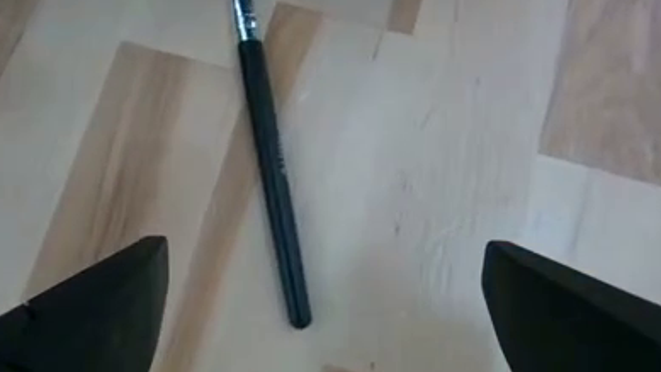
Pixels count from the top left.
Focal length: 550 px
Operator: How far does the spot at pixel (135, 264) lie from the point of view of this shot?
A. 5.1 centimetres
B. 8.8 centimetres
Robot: B
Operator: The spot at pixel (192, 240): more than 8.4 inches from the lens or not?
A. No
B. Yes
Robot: A
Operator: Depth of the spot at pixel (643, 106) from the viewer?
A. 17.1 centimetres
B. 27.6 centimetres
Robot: A
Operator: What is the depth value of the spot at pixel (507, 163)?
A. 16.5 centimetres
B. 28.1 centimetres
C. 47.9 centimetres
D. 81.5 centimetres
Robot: A
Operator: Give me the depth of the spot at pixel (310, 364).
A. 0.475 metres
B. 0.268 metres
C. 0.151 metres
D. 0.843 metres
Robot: C
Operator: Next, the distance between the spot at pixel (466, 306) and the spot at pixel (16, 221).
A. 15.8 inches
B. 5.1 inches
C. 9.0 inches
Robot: B
